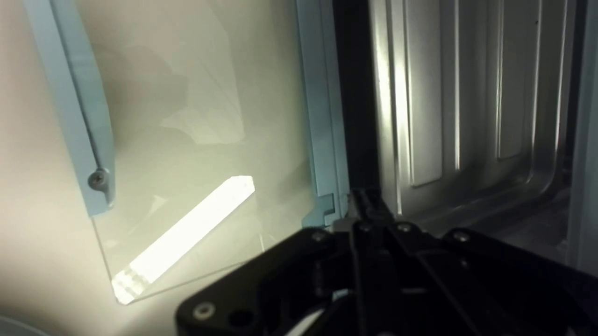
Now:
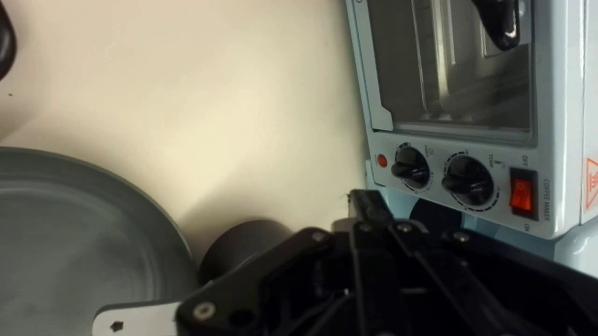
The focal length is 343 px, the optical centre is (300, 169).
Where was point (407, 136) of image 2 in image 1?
hidden
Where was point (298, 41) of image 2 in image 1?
[277, 111]
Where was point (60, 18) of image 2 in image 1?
out of view
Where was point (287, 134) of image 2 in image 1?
[258, 222]
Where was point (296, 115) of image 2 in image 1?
[271, 199]
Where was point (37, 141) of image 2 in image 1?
out of view
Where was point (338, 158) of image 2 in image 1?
hidden
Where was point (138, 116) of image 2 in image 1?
[53, 215]
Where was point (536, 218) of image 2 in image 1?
out of view
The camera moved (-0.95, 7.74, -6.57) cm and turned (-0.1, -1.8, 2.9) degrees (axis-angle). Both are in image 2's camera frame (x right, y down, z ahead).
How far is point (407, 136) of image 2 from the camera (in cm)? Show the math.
In image 1: hidden, so can't triangulate
Estimated depth ≈ 29.9 cm
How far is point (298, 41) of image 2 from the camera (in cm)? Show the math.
In image 1: (277, 111)
Lens distortion: small
Corrected for the turn = (277, 111) rotated by (0.1, 1.8, -2.9) degrees = (285, 111)
Shift in y = 111 - 41 = 70 px
Pixels from centre = 111 - 169 = -58 px
Depth = (focal length * move down - pixels from centre * move ahead) / shift = (343 * 7.74 - (-58) * (-6.57)) / 70 = (2654.82 - 381.06) / 70 = 2273.76 / 70 = 32.5 cm
